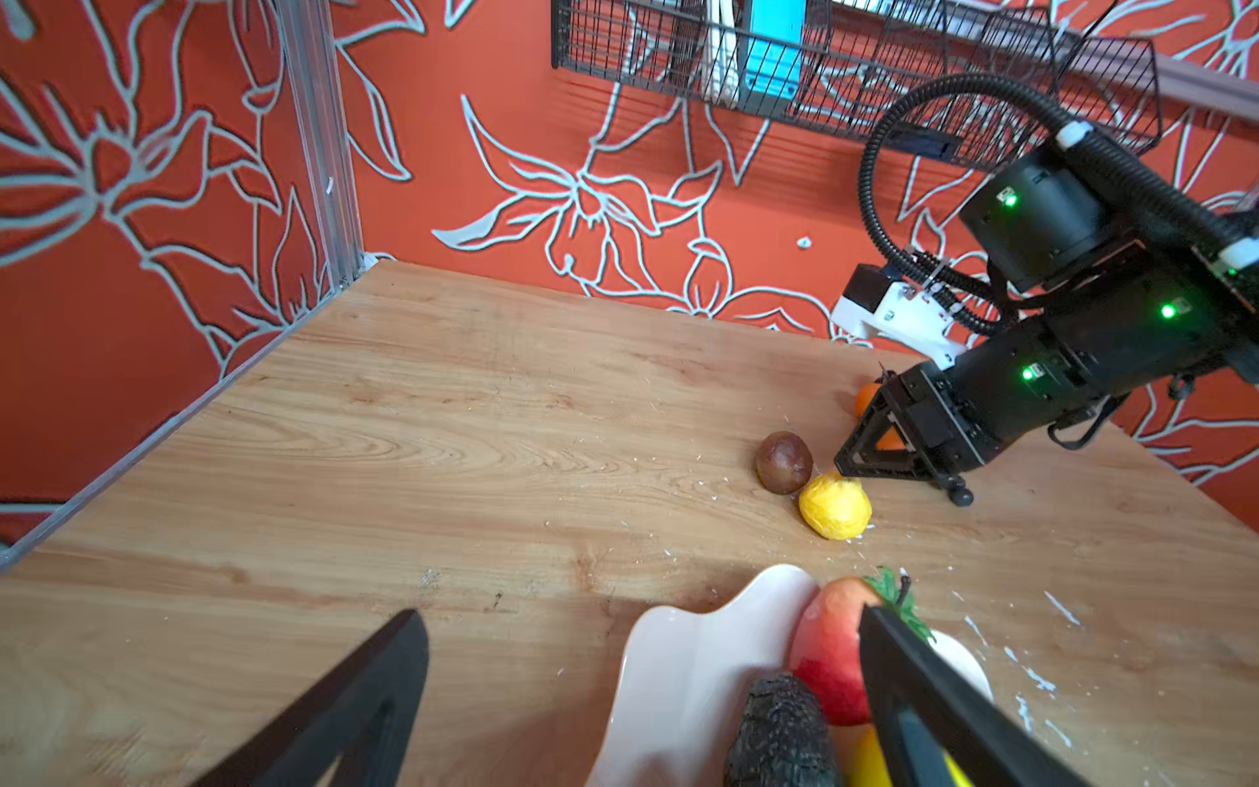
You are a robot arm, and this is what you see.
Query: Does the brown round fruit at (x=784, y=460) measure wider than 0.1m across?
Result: No
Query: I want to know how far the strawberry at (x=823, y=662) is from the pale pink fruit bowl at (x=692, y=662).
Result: ~0.069m
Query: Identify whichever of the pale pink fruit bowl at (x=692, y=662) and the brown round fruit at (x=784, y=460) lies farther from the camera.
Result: The brown round fruit
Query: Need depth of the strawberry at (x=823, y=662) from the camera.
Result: ~0.233m
